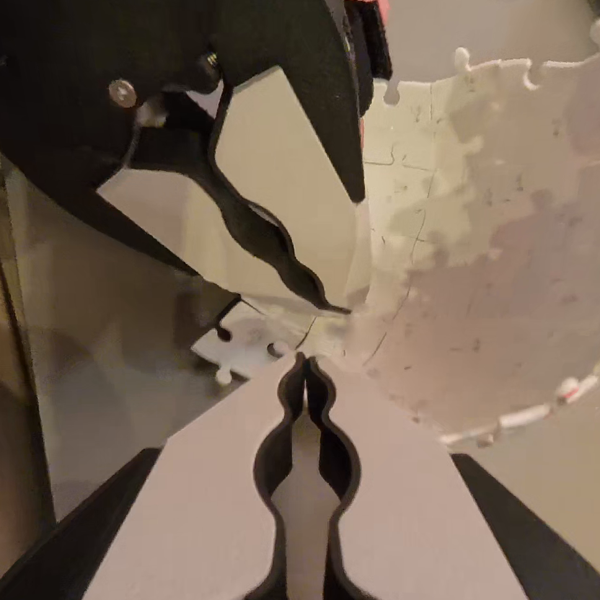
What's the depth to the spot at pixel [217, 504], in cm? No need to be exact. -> 8 centimeters
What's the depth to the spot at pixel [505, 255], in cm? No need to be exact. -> 15 centimeters
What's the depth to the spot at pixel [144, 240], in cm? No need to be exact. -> 16 centimeters
